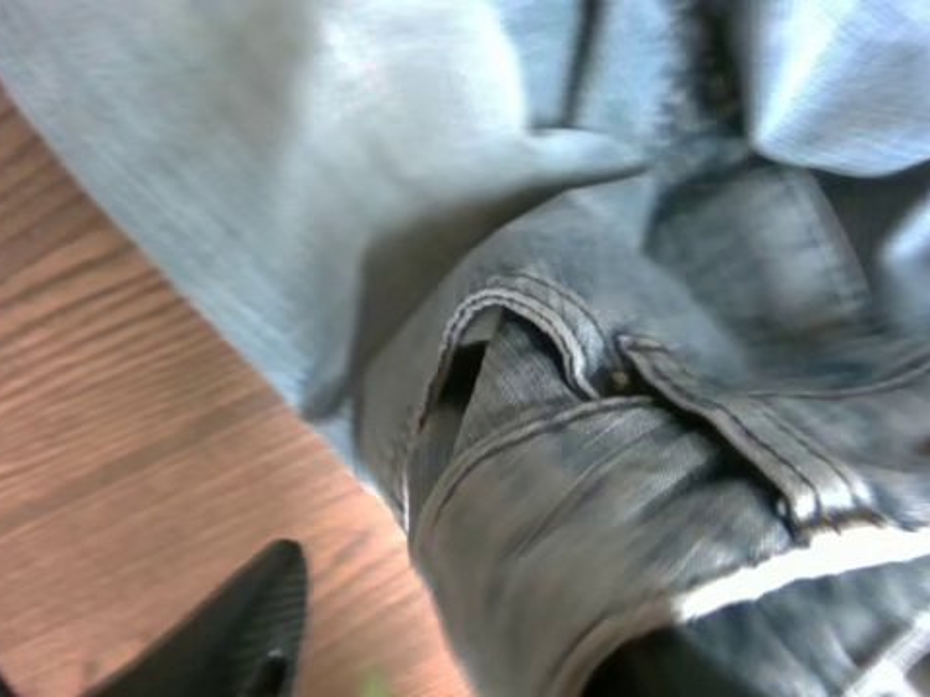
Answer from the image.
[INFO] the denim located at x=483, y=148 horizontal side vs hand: right
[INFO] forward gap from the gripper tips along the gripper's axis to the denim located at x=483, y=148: 5in
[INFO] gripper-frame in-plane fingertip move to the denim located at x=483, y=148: right: 1in, up: 2in
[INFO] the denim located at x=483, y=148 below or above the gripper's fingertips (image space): above
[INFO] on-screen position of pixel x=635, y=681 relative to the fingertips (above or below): below
